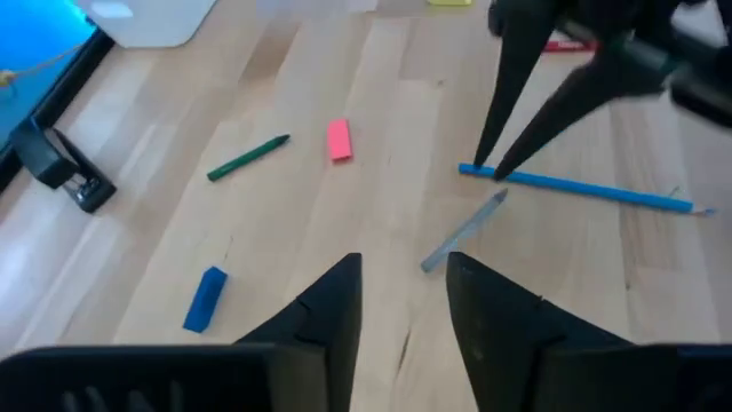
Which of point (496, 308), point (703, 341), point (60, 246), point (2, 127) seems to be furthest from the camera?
point (2, 127)

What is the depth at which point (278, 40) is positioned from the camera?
1.482 feet

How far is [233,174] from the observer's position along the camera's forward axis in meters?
0.361

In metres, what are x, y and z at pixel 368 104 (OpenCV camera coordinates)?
(-0.001, -0.105, 0.369)

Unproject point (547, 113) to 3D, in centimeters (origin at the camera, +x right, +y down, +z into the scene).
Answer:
(8.7, -4.7, 18.1)

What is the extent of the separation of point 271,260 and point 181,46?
0.362 meters

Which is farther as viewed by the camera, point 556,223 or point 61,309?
point 61,309

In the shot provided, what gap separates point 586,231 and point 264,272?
0.247m

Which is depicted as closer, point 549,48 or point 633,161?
point 633,161

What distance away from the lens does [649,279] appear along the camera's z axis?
241mm

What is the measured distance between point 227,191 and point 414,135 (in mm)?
184

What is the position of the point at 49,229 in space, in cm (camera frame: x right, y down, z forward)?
(-32.9, 2.0, 37.6)

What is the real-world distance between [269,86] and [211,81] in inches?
3.23

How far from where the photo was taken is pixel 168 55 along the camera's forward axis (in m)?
0.486

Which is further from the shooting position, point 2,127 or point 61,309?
point 2,127

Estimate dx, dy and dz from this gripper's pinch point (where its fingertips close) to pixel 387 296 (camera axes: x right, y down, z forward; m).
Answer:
(0.003, 0.045, 0.162)

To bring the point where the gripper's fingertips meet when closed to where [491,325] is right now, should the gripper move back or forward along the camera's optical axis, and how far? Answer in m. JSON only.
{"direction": "back", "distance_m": 0.039}

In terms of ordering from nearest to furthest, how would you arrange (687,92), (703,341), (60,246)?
(687,92)
(703,341)
(60,246)

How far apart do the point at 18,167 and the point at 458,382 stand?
20.99 inches

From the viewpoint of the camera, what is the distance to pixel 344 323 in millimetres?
77

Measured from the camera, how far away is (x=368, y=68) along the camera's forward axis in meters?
0.394

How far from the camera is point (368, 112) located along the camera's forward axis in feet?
1.193

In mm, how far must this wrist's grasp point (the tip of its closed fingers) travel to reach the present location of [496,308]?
42

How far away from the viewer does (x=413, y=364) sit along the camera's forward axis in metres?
0.246

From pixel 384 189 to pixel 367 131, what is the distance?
69 mm

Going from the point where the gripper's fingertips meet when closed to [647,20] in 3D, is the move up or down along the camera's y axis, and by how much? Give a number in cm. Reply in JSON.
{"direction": "up", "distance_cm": 9.9}

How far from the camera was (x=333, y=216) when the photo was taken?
1.031ft
